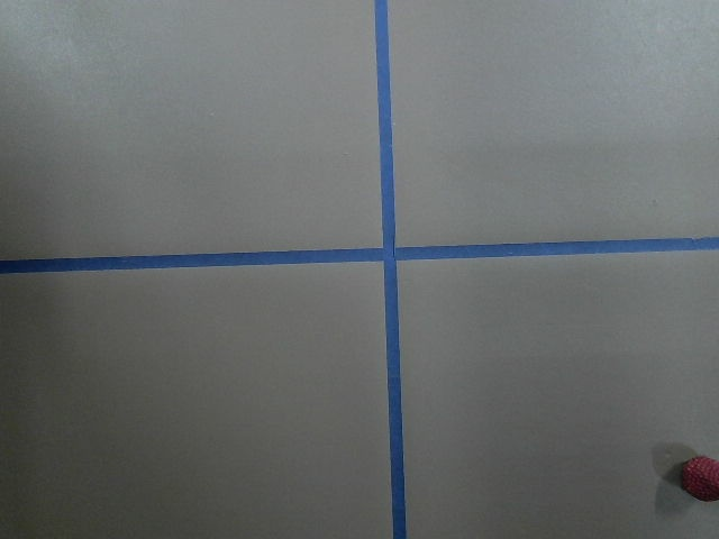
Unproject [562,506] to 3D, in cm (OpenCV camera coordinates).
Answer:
(15.4, 17.8, 39.7)

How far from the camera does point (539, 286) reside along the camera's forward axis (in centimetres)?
40.1

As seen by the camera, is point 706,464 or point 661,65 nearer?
point 706,464

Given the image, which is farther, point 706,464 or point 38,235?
point 38,235

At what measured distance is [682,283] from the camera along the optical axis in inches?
15.78

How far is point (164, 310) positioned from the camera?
1.322 ft

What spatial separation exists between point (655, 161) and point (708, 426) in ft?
0.680

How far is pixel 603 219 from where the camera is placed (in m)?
0.402

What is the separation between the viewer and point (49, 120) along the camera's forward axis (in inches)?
16.03

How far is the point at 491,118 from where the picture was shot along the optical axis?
0.405 metres

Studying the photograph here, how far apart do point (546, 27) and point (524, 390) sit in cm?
28.2

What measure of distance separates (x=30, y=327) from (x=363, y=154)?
0.290m

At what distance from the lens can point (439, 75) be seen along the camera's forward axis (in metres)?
0.406

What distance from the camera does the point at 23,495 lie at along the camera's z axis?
1.314 feet

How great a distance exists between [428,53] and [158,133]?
218mm

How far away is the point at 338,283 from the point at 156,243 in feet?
0.473

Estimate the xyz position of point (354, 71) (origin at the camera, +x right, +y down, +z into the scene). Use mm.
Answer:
(-4, -157, 406)

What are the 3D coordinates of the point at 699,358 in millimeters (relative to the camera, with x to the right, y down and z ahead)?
(260, 66, 399)

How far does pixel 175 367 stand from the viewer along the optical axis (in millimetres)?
402
